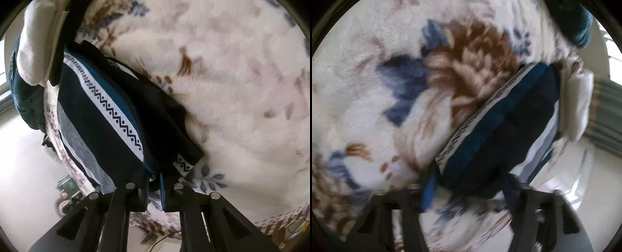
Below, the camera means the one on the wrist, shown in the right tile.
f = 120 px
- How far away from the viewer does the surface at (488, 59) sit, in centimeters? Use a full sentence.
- Looking through the camera, the surface at (488, 59) is about 12.8 centimeters away.
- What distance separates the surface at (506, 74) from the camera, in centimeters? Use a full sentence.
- The z-distance from the camera to the surface at (506, 74) is 15.7 centimeters.
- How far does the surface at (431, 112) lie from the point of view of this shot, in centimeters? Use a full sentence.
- From the lens, the surface at (431, 112) is about 10.9 centimeters away.
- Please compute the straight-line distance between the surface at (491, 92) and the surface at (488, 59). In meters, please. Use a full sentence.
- The straight-line distance between the surface at (491, 92) and the surface at (488, 59) is 0.046 meters.
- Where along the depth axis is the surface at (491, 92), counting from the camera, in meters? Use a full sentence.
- The surface at (491, 92) has a depth from the camera of 0.150 meters.
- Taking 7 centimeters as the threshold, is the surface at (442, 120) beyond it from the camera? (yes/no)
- yes
